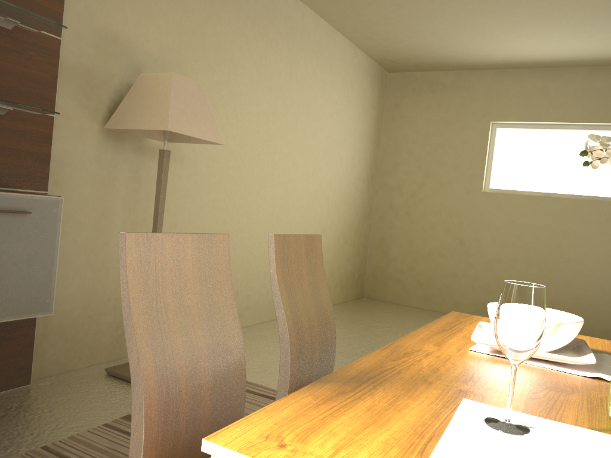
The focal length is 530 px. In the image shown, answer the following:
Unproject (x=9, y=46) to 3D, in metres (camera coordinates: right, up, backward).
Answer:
(-1.42, 0.88, -2.54)

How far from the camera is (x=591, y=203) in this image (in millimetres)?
5808

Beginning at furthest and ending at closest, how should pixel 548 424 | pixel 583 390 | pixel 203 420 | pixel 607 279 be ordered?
pixel 607 279 > pixel 203 420 > pixel 583 390 > pixel 548 424

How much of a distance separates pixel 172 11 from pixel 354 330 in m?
3.15

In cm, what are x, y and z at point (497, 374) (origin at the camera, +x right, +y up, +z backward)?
(42, -32, -116)

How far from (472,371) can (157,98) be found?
7.82ft

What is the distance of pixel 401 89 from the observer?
687 centimetres

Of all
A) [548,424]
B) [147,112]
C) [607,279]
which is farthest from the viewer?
[607,279]

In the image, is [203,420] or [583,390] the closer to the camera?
[583,390]

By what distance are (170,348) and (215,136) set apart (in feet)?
7.23

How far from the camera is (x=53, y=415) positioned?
2506mm

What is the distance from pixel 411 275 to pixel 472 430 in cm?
606

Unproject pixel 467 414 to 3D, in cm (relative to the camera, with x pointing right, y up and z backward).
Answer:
(27, -31, -88)

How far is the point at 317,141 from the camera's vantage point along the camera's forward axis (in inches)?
215

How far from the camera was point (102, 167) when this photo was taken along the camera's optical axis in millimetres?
3147

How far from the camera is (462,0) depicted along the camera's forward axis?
4470 millimetres

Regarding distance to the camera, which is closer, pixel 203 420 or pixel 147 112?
pixel 203 420

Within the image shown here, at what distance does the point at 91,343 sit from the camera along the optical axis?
3.22 metres

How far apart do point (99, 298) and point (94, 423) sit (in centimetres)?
95

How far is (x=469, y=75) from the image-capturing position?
6.46 meters

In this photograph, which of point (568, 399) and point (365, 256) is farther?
point (365, 256)

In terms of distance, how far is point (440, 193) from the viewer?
660 centimetres

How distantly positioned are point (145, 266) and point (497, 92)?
6.05 meters
